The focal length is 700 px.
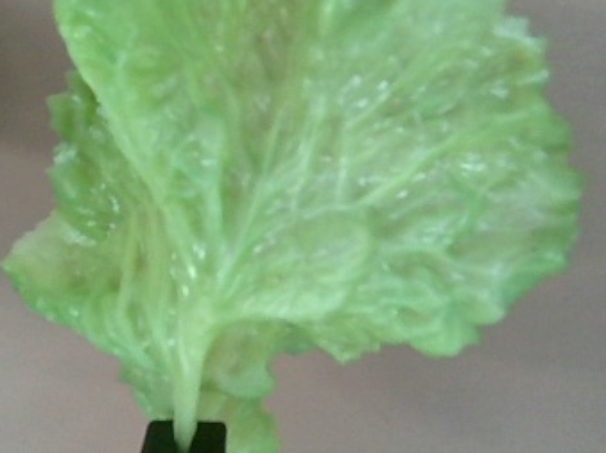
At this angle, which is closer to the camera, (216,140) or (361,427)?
(216,140)

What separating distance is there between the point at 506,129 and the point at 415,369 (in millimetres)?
156

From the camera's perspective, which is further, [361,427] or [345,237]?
[361,427]

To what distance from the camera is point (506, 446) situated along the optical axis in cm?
29.8

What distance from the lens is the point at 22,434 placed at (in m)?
0.30

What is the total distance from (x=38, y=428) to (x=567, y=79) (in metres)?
0.25

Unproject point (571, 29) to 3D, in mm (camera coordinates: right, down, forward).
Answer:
(80, -60, 216)

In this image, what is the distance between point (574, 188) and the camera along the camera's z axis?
15.3cm

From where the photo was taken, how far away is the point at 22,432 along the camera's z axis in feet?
0.99

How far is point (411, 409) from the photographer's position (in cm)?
28.9

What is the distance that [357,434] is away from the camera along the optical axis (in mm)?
297

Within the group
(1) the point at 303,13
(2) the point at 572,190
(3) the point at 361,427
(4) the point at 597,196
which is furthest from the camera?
(3) the point at 361,427

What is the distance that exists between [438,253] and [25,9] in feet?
0.50

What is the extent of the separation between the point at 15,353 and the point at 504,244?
21.3 centimetres

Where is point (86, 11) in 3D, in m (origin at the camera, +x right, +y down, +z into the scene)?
(-0.043, -0.043, 0.133)

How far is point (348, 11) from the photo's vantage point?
13.1 centimetres

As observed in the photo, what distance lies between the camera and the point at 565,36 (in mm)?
217

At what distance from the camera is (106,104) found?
139 millimetres

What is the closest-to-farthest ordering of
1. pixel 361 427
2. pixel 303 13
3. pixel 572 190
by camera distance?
pixel 303 13, pixel 572 190, pixel 361 427

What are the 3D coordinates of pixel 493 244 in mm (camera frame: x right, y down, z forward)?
(40, 4, 152)

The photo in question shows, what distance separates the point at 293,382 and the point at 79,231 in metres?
0.15

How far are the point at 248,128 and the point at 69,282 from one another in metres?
0.06
